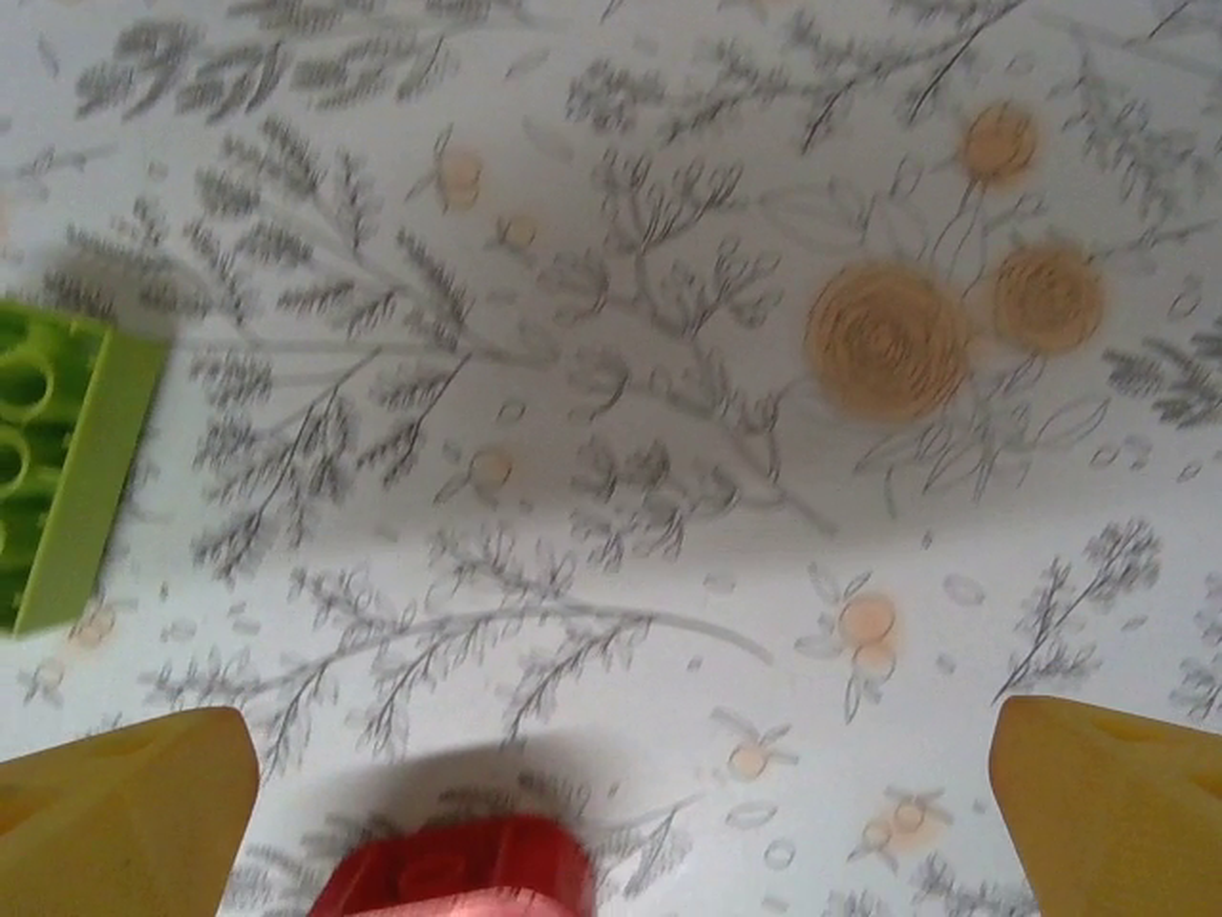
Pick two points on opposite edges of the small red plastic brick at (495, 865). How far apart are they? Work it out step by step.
True size ≈ 5.4 cm
Opposite edges: (340, 865), (590, 865)
Size in the image = 590 − 340 = 250 px
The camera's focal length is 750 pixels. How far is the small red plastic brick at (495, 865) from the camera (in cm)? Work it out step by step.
Depth = focal length × true size ÷ size in the image = 750 × 5.4 ÷ 250 = 16.2 cm
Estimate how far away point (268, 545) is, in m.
0.168
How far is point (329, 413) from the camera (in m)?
0.170
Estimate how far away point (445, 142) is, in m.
0.173
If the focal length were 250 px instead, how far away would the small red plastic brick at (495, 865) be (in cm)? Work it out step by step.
Depth = focal length × true size ÷ size in the image = 250 × 5.4 ÷ 250 = 5.4 cm
